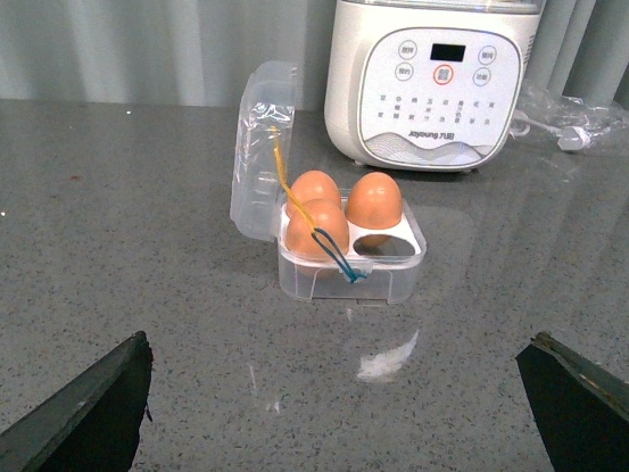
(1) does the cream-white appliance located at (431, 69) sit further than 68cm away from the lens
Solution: no
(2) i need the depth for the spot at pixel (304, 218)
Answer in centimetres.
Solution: 29.2cm
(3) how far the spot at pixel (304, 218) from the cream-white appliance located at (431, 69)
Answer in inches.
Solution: 9.2in
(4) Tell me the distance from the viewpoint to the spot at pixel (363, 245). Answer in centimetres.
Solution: 32.1cm
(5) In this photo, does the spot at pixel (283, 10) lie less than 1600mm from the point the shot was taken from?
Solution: yes
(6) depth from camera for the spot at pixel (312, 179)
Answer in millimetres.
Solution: 333mm
